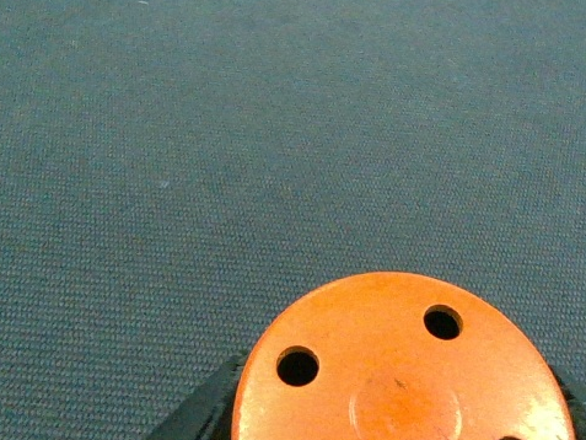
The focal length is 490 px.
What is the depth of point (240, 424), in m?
0.07
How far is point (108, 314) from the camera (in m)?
0.14
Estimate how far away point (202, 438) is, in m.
0.07
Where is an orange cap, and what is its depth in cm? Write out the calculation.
Position in the image: (406, 412)
Edge pixels: (235, 404), (565, 404)
Size in pixels = 565 - 235 = 330 px
Real size ~ 5.0 cm
Depth = focal length * real size / size in pixels = 490 * 5.0 / 330 = 7.4 cm
